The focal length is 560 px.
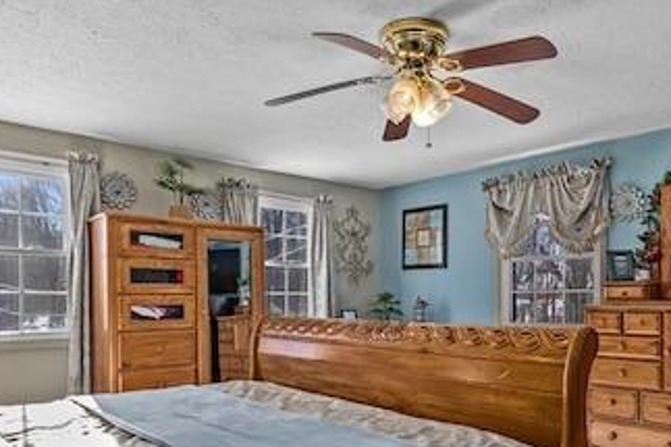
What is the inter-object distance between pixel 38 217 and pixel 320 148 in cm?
207

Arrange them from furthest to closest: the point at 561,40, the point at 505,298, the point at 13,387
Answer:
the point at 505,298 → the point at 13,387 → the point at 561,40

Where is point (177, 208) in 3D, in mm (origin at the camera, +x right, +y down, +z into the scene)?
(-1145, -71, 4528)

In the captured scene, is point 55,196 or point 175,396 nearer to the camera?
point 175,396

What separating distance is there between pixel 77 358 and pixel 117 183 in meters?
1.31

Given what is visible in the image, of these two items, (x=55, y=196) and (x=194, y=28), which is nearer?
(x=194, y=28)

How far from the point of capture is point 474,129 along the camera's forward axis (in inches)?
158

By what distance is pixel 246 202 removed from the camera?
512cm

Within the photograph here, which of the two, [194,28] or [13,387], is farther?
[13,387]

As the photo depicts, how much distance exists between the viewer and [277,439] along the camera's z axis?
70.6 inches

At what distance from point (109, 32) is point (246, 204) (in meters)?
2.42

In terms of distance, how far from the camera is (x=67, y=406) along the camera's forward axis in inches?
100

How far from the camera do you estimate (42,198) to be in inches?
174

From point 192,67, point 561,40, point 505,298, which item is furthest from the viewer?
point 505,298

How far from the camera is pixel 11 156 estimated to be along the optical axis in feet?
13.9

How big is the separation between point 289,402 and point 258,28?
5.37ft

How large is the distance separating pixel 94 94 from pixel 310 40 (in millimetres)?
1496

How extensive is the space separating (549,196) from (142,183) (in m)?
3.22

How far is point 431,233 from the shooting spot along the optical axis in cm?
554

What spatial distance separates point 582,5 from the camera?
2.32m

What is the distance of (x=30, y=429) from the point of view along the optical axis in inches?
85.9

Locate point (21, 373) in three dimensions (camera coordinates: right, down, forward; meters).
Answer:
(-2.10, 1.05, 4.09)

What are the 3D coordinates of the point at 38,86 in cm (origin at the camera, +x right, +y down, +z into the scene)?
(-158, -71, 350)
